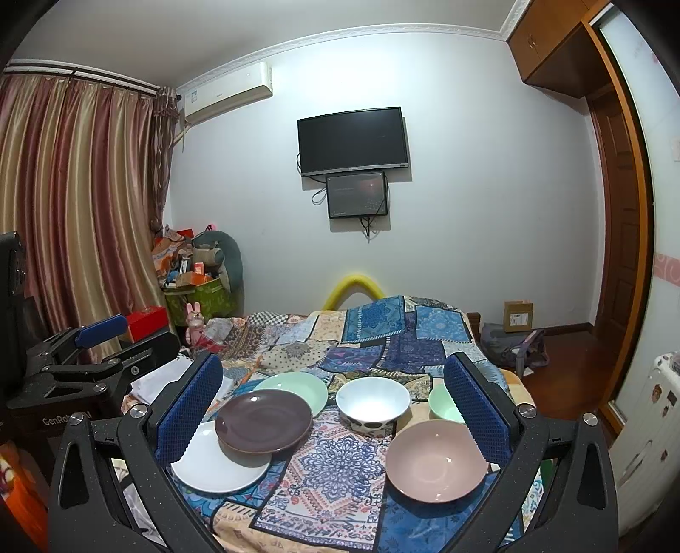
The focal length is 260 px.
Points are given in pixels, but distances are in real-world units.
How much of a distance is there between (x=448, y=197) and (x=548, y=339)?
54.89 inches

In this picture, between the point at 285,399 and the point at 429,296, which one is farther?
the point at 429,296

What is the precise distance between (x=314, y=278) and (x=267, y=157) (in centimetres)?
98.1

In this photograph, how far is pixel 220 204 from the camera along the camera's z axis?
1932 millimetres

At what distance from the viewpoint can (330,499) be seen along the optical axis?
284 millimetres

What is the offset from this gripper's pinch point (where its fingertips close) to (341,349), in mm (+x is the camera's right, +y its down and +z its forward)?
(32, 192, 764)

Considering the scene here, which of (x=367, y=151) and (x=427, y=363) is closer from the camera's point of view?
(x=427, y=363)

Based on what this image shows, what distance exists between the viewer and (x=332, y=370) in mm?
670

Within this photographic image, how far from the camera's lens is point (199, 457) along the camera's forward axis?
1.168 feet

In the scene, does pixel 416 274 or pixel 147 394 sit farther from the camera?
pixel 416 274

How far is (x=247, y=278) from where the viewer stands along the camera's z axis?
6.614 feet

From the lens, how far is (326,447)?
0.386 m

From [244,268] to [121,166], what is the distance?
136.6cm

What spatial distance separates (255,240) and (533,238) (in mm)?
2080

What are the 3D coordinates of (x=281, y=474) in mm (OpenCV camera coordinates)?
(-82, 310, 338)

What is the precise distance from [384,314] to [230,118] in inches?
77.58

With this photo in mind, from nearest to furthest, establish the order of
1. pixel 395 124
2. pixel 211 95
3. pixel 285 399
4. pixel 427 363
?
pixel 285 399, pixel 427 363, pixel 395 124, pixel 211 95

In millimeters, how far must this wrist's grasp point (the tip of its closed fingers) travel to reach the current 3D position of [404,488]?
297

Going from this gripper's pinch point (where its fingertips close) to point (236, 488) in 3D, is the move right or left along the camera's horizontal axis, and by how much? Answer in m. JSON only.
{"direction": "left", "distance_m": 0.146}

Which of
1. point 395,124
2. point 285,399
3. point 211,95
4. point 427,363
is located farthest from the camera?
point 211,95

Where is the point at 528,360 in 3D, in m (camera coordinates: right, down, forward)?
(1.233, 0.484, 1.262)

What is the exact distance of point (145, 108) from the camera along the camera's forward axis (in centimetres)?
151.5

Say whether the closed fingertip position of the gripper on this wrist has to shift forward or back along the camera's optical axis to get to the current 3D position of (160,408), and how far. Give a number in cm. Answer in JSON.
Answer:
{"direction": "back", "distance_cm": 5.9}

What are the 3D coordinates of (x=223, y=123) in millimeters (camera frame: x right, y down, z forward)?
(-917, -1337, 1781)

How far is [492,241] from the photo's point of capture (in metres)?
1.545

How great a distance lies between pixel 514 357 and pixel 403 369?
1.114 meters

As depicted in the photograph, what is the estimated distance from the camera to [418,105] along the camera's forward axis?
143.4 centimetres
